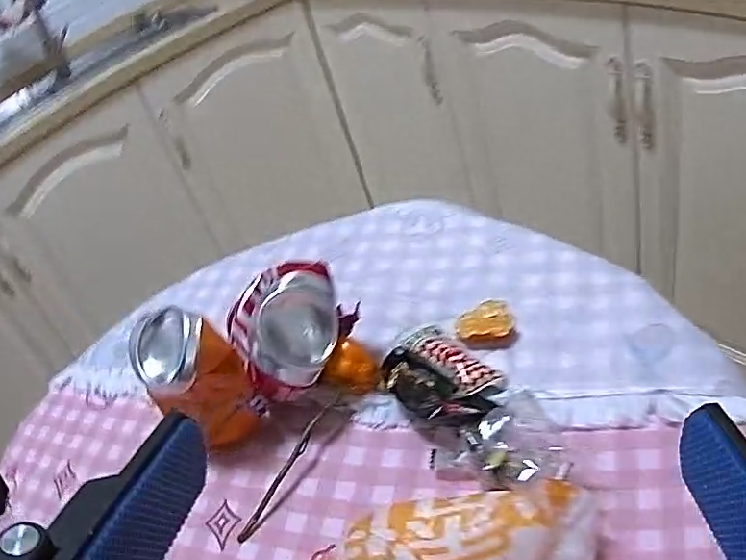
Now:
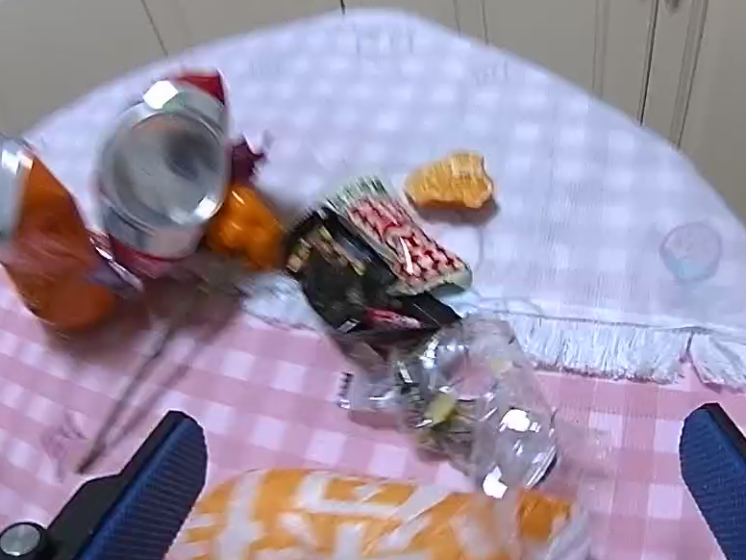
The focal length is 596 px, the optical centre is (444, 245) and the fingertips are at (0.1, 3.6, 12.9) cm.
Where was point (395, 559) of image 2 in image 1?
[481, 527]
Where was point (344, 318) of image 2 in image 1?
[429, 410]
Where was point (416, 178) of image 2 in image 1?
[461, 322]
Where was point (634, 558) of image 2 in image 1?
[633, 534]
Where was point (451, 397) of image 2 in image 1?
[503, 449]
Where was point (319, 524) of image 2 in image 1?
[432, 523]
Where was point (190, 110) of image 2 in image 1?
[309, 287]
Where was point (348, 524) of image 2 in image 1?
[450, 517]
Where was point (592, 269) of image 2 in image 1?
[586, 365]
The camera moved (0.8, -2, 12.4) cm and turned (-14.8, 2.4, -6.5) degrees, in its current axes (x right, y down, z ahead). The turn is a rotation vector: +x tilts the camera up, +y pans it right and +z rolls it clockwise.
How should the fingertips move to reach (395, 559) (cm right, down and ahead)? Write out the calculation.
Same point in image 1: (481, 527)
Lens distortion: large, but it has little effect on this depth
With the camera's turn undone = (481, 527) rotated by (14.8, -2.4, 6.5) degrees = (433, 357)
Disparity in y = 357 - 559 = -202 px
Pixels from centre = 357 - 245 = 112 px
Depth = (focal length × move down - pixels from centre × move ahead) / disparity = (596 × (-2) - 112 × 12.4) / (-202) = (-1192 - 1388.8) / (-202) = -2580.8 / (-202) = 12.8 cm
Right of the camera ≈ -1.2 cm
Down from the camera ≈ 7.5 cm
From the fingertips = (right, down, depth) - fingertips = (-1.2, 7.5, 12.8) - (0.1, 3.6, 12.9) = (-1.3, 3.9, -0.1) cm
If I closed now, would that point be between the fingertips? no
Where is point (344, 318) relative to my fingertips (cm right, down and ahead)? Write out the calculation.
Same point in image 1: (429, 410)
Lens distortion: too large to triangulate
Estimated depth ≈ 20.7 cm
Right of the camera = (x - centre x) × depth / focal length = (344 - 444) × 20.7 / 596 = -3.5 cm
Down from the camera = (y - centre y) × depth / focal length = (318 - 245) × 20.7 / 596 = 2.5 cm
From the fingertips = (right, down, depth) - fingertips = (-3.5, 2.5, 20.7) - (0.1, 3.6, 12.9) = (-3.6, -1.1, 7.8) cm
If I closed now, would that point be between the fingertips? no
